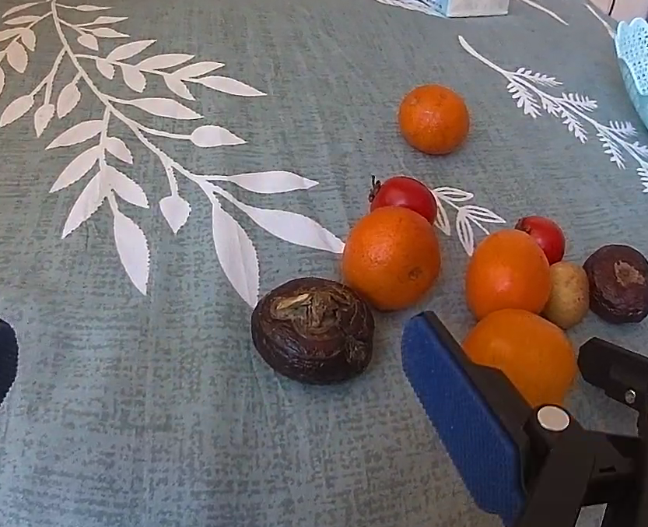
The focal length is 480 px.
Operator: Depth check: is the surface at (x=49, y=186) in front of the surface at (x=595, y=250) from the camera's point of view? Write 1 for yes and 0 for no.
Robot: 1
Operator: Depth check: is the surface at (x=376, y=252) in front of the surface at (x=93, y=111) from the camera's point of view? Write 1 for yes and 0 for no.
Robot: 1
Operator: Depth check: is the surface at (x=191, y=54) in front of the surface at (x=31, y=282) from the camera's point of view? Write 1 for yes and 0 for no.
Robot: 0
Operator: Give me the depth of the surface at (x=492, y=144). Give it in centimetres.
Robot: 27 centimeters
